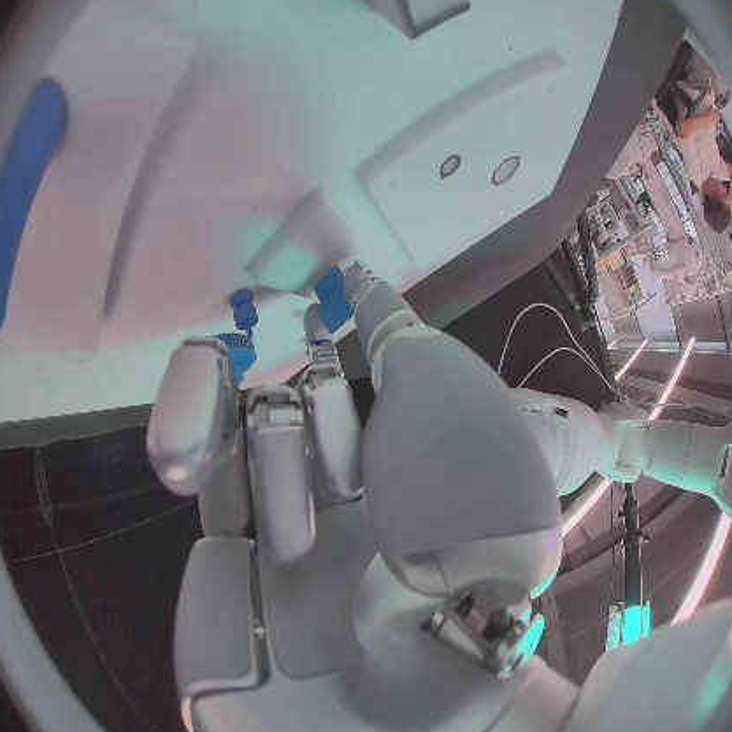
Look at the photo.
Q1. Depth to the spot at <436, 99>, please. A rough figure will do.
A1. 3in

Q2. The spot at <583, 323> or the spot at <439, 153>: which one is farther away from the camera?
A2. the spot at <583, 323>

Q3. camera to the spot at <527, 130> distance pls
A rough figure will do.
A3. 3in

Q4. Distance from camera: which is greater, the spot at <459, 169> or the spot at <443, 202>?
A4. the spot at <443, 202>

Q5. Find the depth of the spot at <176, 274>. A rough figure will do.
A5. 3in

